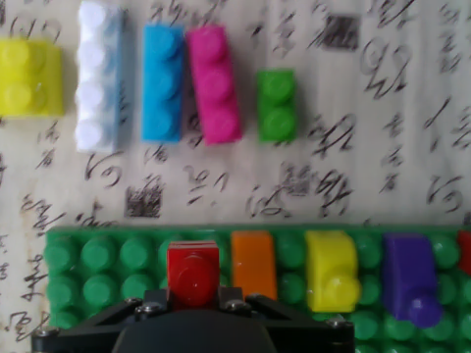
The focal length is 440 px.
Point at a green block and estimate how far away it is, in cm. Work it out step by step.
Location: (278, 119)
Endpoints: (274, 70), (278, 140)
Size in pixels = sqrt((278 - 274)**2 + (140 - 70)**2) = 70 px
True size ~ 5.7 cm
Distance from the camera = focal length * true size / size in pixels = 440 * 5.7 / 70 = 35.8 cm
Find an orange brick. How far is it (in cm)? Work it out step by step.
Location: (251, 241)
Endpoints: (231, 266), (274, 264)
Size in pixels = sqrt((274 - 231)**2 + (266 - 264)**2) = 43 px
True size ~ 3.4 cm
Distance from the camera = focal length * true size / size in pixels = 440 * 3.4 / 43 = 34.8 cm
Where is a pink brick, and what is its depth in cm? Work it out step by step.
Location: (210, 57)
Endpoints: (204, 26), (224, 142)
Size in pixels = sqrt((224 - 204)**2 + (142 - 26)**2) = 118 px
True size ~ 8.8 cm
Distance from the camera = focal length * true size / size in pixels = 440 * 8.8 / 118 = 32.8 cm
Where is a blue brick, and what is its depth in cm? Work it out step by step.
Location: (162, 96)
Endpoints: (143, 83), (182, 83)
Size in pixels = 182 - 143 = 39 px
True size ~ 2.9 cm
Distance from the camera = focal length * true size / size in pixels = 440 * 2.9 / 39 = 32.7 cm
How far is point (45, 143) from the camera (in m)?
0.392
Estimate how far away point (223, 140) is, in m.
0.348
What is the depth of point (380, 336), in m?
0.376
